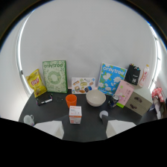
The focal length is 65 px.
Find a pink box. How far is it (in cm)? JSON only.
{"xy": [123, 93], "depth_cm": 43.6}
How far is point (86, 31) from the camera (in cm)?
34.5
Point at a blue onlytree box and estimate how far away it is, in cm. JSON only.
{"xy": [111, 78], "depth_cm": 50.2}
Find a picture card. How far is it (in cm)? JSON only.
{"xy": [83, 85], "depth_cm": 57.5}
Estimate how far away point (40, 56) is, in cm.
42.2
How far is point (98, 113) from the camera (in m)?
0.423
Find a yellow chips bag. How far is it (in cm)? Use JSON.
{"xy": [36, 83], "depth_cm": 47.0}
